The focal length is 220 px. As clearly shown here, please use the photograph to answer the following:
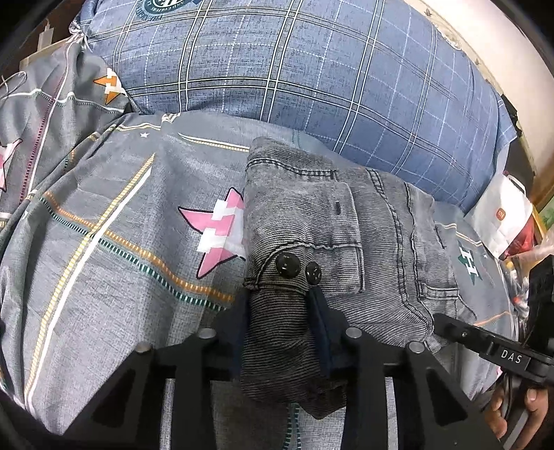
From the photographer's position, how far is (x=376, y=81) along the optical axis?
0.312 meters

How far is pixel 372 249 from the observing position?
144mm

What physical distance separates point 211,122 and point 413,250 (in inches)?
12.83

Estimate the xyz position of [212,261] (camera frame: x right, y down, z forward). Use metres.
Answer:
(-0.049, 0.027, 0.156)

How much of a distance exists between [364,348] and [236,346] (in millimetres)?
47

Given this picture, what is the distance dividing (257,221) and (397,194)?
14.2 cm

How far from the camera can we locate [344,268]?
0.417 feet

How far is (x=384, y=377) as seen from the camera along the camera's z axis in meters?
0.049

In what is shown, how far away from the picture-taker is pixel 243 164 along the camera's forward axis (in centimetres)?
24.8

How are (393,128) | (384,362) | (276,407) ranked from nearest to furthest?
(384,362) < (276,407) < (393,128)

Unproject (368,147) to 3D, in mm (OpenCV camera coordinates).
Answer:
(185, -160, 390)

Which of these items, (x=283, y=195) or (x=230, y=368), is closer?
(x=230, y=368)

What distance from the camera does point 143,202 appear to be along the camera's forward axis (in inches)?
6.91

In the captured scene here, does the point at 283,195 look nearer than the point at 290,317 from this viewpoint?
No

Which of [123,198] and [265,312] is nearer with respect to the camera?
[265,312]

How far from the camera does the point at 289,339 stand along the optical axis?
0.309 ft

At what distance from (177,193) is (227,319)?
0.444 feet

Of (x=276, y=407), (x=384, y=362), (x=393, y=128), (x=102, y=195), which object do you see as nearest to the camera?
(x=384, y=362)

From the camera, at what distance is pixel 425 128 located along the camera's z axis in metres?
0.357

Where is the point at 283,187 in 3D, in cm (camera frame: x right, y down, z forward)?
(0.5, -2.7, 15.4)

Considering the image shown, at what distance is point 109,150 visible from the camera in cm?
21.1

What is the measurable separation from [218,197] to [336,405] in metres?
0.193

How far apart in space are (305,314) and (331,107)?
367 millimetres
